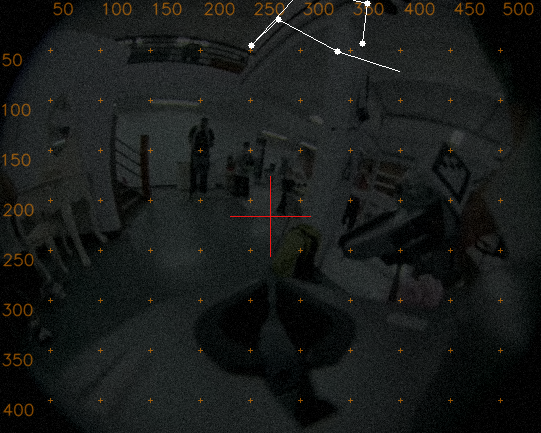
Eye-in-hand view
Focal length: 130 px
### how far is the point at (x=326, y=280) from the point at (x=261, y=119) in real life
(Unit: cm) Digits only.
518

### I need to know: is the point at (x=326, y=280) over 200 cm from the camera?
no

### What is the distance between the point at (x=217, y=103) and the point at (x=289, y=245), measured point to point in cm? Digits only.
423

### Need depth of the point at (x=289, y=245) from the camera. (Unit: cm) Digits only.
86

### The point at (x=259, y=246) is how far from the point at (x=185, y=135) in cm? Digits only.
359

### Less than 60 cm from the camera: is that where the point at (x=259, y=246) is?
no

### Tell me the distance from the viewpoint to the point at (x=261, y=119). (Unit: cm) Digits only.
399

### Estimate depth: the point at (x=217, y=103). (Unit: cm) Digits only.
273

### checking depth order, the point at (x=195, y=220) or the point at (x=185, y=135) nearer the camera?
point at (x=195, y=220)

